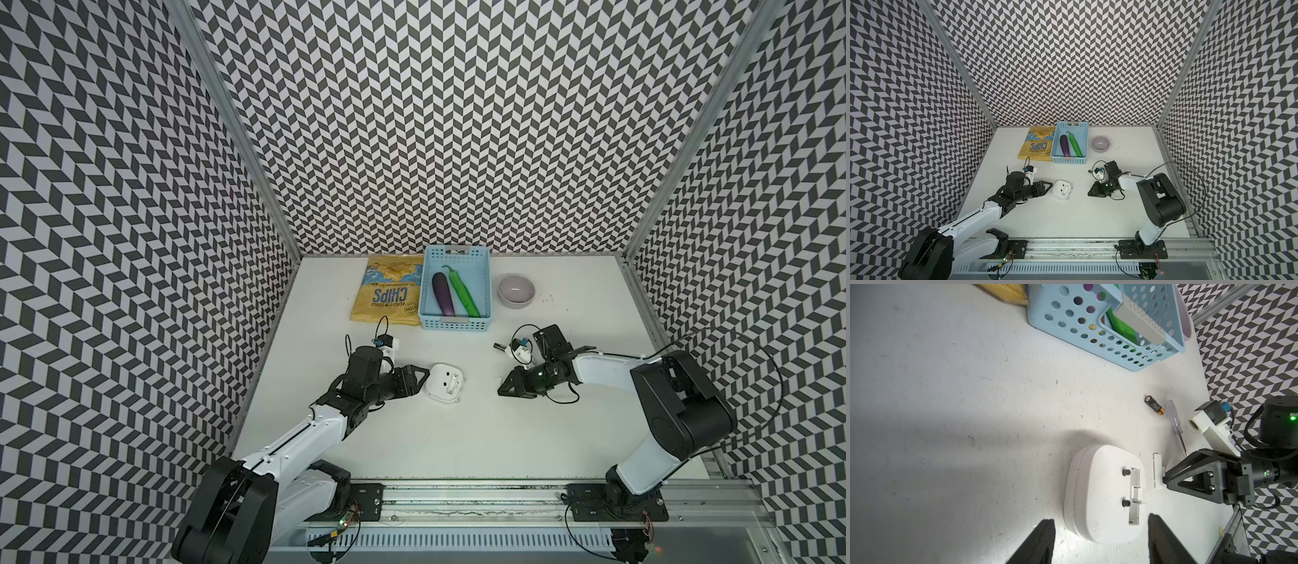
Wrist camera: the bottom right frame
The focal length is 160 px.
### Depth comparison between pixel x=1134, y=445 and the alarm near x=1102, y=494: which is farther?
pixel x=1134, y=445

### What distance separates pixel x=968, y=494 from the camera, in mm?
118 mm

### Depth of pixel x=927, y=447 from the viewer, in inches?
4.3 in

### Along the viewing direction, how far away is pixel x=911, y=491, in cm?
10.1 cm

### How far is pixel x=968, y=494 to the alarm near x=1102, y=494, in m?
0.113 m

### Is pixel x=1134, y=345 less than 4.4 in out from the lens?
no

